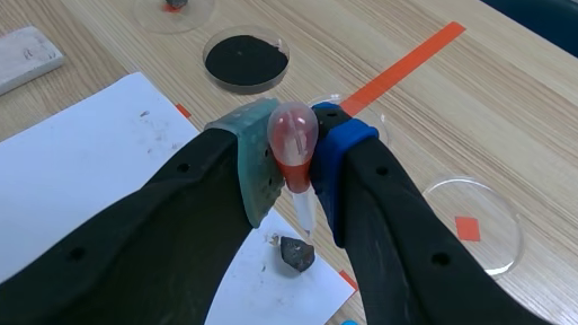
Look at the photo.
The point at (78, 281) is twenty-nine centimetres above the table.
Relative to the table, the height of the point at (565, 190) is zero centimetres.
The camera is thirty-five centimetres above the table.
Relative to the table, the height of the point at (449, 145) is zero centimetres.
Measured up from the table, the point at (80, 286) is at twenty-nine centimetres.
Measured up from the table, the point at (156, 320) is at twenty-seven centimetres.
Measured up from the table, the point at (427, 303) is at twenty-nine centimetres.
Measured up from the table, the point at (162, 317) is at twenty-seven centimetres.
